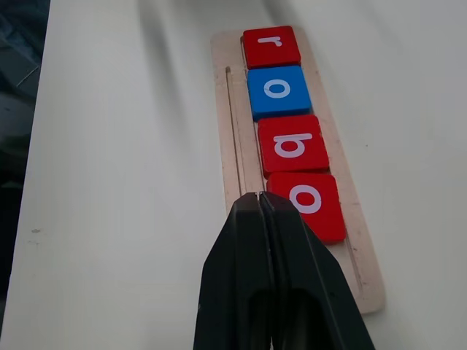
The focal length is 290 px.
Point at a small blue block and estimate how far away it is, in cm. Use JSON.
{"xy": [278, 90], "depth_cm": 15.8}
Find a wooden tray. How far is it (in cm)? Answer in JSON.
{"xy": [242, 173], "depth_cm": 14.7}
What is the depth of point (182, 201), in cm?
14.7
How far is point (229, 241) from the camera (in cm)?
7.1
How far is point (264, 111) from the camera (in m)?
0.154
